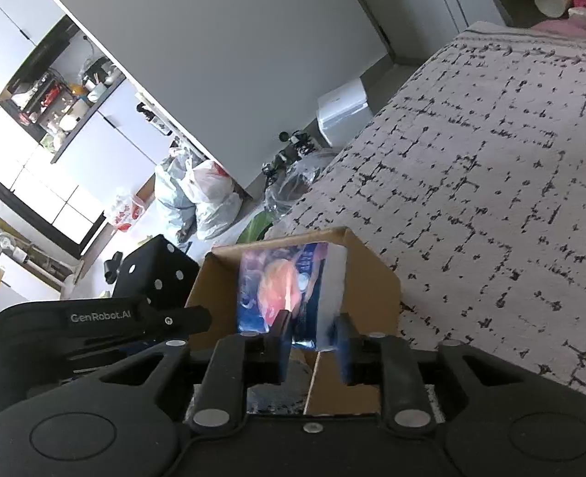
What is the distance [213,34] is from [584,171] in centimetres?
120.6

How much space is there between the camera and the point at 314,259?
145 millimetres

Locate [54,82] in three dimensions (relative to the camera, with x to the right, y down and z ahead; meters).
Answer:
(-1.870, -1.189, 1.977)

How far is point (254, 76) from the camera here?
47.03 inches

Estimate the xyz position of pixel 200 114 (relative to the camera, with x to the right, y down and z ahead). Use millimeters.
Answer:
(-346, -455, 1175)

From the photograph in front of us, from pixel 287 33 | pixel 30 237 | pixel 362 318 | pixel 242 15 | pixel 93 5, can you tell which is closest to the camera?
pixel 362 318

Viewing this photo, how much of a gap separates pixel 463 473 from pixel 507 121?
35.0 cm

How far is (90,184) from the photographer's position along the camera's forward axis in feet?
7.083

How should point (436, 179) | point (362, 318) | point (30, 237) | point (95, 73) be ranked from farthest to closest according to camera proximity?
1. point (30, 237)
2. point (95, 73)
3. point (436, 179)
4. point (362, 318)

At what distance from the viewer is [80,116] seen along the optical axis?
1.927 m

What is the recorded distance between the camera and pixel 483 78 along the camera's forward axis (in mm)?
334

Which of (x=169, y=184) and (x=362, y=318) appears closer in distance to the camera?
(x=362, y=318)

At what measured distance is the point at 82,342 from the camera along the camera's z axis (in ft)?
0.440

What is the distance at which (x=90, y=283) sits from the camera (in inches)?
87.68

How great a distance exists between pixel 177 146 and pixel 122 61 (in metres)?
0.688

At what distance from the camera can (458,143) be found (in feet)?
1.030

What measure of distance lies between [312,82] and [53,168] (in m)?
2.262

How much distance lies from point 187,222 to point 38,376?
1.497m

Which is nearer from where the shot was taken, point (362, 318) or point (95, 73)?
point (362, 318)

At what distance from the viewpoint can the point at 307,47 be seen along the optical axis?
4.023 ft

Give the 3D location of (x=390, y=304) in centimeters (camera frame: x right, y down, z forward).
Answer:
(7.0, 4.8, 23.8)

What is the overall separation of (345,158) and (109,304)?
1.082 ft

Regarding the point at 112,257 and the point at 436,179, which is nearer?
the point at 436,179
